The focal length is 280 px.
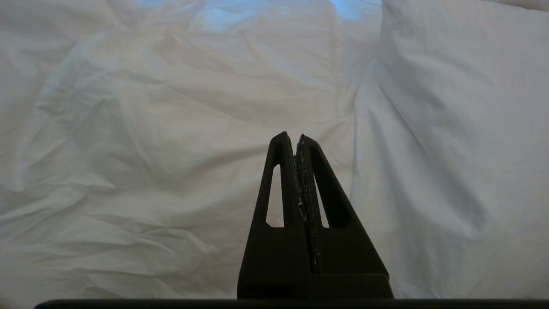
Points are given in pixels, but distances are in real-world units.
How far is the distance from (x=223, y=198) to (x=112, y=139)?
17.6 centimetres

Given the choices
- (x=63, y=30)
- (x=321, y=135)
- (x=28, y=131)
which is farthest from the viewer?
(x=63, y=30)

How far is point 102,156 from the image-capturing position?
0.366 meters

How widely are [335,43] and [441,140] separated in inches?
11.56

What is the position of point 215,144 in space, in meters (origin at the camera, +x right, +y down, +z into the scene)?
(-0.073, -0.013, 0.334)

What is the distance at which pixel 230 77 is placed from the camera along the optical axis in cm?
38.9

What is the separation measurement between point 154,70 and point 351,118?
0.927 ft

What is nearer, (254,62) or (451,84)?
(451,84)

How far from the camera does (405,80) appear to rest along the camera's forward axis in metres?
0.306

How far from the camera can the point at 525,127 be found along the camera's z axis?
25.4 cm

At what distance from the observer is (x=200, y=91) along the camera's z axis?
371 millimetres

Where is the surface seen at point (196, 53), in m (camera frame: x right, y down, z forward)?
(-0.122, -0.156, 0.424)

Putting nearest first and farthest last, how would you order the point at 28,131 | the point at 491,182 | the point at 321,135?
the point at 491,182
the point at 321,135
the point at 28,131

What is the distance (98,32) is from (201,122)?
0.298 meters

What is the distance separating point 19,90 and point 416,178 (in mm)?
538

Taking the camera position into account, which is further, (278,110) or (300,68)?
(300,68)

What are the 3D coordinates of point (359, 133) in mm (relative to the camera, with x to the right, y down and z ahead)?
(98, -25, 326)

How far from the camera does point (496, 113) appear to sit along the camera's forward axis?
257 mm

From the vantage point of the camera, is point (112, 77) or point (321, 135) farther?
point (112, 77)

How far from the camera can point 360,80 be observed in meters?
0.389

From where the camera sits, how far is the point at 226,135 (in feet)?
1.102

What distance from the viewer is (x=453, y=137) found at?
0.854 feet

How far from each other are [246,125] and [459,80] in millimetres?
230
